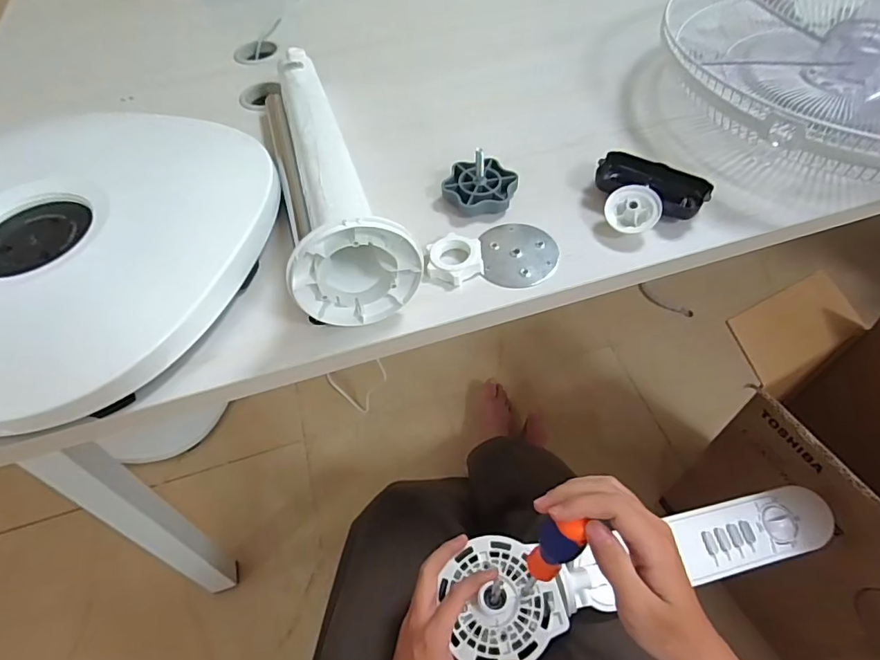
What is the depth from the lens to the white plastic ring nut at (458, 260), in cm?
47.8
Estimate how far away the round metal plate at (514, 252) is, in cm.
48.5
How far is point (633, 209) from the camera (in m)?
0.48
